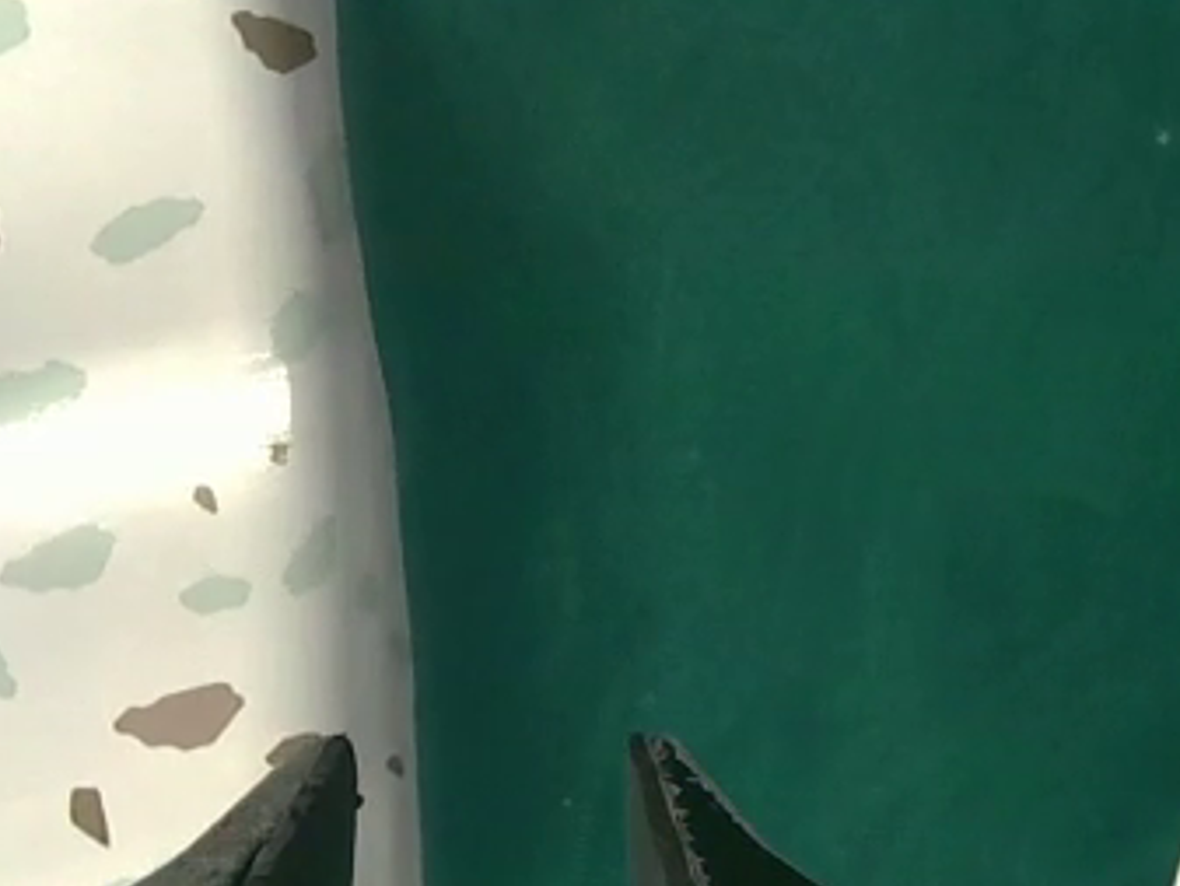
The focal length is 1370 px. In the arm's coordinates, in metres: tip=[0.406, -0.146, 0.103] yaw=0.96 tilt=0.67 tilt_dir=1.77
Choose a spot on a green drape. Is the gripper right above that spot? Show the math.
Green drape: at (961, 148)
Where the gripper would land: (246, 498)
Gap right in the picture ≈ 0.119 m
Gap up in the picture ≈ 0.053 m
Picture right, in the arm's axes = (cos(yaw), sin(yaw)) = (cos(0.96), sin(0.96)) = (0.574, 0.819)
Picture up, in the arm's axes = (-sin(yaw), cos(yaw)) = (-0.819, 0.574)
Move = gap right × picture right + gap up × picture up = 0.119 × (0.574, 0.819) + 0.053 × (-0.819, 0.574) = (0.025, 0.128) m
Goal = tip + move = (0.406, -0.146) + (0.025, 0.128) = (0.431, -0.018) m
Distance to move = √(0.025² + 0.128²) = 0.130 m
Lined up (within 0.02 m)? 0.130 ≥ 0.02, so no
